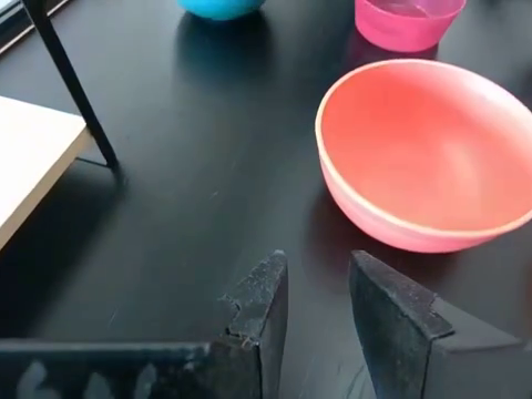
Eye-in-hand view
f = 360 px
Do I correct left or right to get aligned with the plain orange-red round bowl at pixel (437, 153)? right
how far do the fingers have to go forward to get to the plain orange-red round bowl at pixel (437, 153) approx. 7.8in
